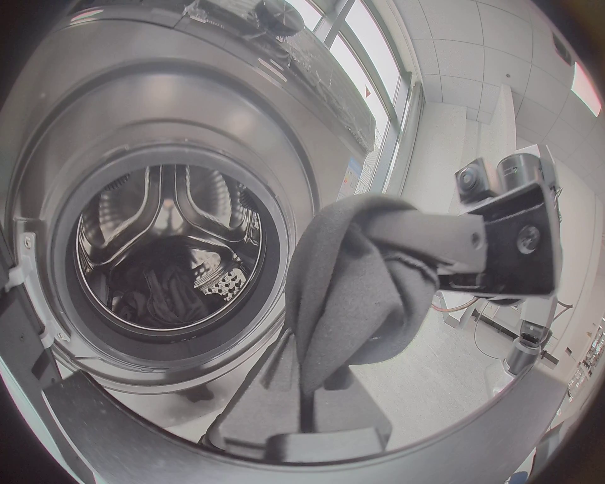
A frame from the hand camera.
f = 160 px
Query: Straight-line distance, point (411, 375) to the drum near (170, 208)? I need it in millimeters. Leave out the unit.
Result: 1192
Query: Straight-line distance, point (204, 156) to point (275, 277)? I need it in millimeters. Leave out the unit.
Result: 208
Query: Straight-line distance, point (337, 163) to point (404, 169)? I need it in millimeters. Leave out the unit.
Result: 2108
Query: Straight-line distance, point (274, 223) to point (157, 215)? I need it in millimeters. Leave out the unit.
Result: 315
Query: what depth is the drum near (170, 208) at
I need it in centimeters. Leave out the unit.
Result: 32.4
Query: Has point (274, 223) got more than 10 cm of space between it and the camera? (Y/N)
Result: Y.
